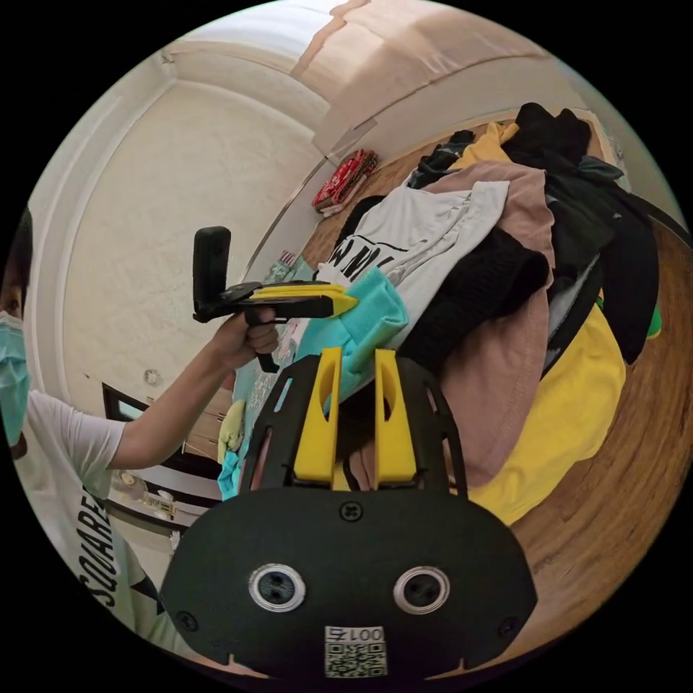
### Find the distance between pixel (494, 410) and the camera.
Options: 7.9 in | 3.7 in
7.9 in

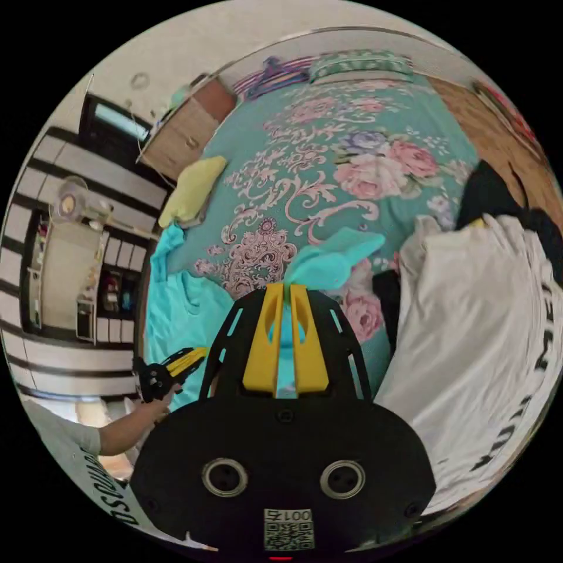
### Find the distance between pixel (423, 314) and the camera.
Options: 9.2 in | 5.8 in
9.2 in

